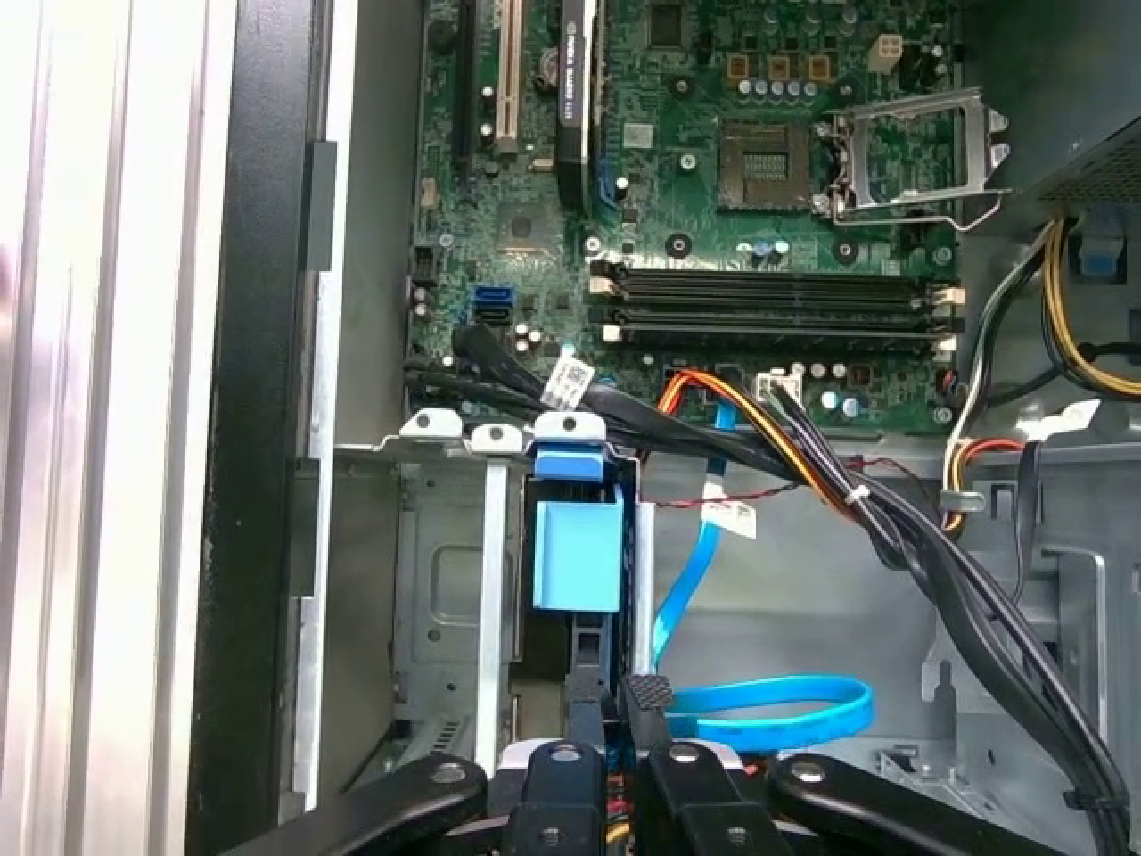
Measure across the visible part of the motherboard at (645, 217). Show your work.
Actual size ≈ 22.7 cm
Endpoints: (416, 217), (936, 217)
Size in the image = 936 - 416 = 520 px
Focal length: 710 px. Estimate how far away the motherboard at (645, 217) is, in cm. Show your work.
Depth = focal length × actual size / size in the image = 710 × 22.7 / 520 = 31.0 cm
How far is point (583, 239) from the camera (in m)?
0.320
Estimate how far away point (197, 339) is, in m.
0.342
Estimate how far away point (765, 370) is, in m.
0.305
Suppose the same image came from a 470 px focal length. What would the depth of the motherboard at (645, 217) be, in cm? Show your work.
Depth = focal length × actual size / size in the image = 470 × 22.7 / 520 = 20.5 cm
